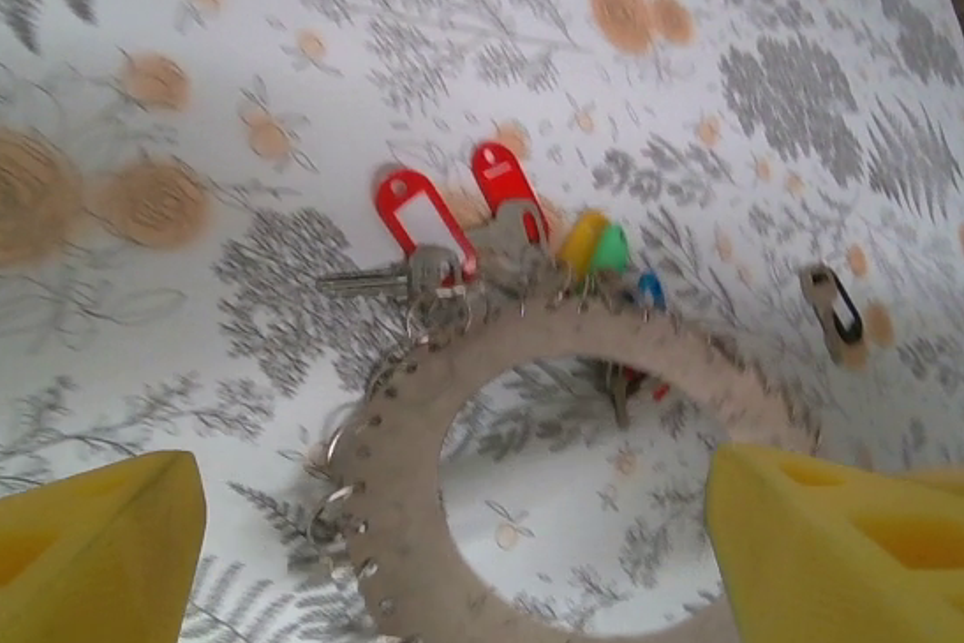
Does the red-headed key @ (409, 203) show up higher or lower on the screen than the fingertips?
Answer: higher
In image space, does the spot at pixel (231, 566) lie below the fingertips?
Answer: yes
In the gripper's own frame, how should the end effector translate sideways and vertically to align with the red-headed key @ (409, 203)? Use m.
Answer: left: 0.014; down: 0.030
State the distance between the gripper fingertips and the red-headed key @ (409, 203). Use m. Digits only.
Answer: 0.163
